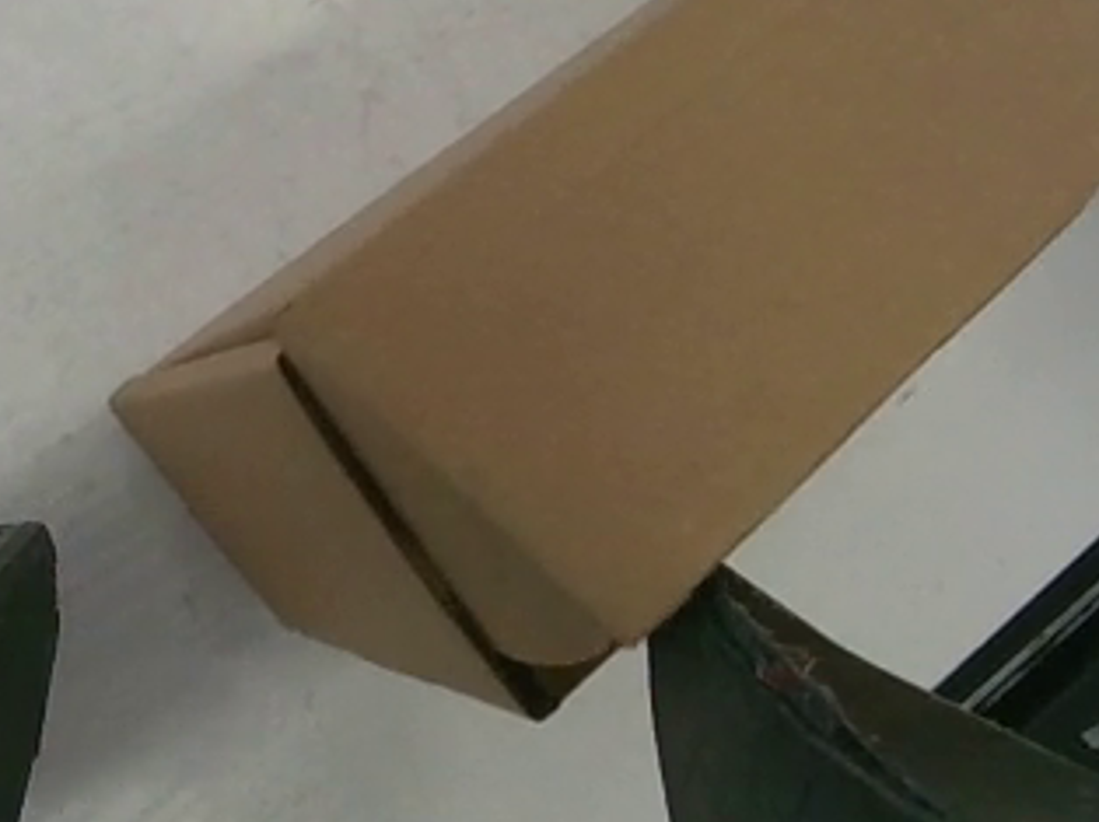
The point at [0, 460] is 0.0 centimeters above the table.
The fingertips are 8.6 centimeters off the table.
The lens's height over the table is 22.6 centimeters.
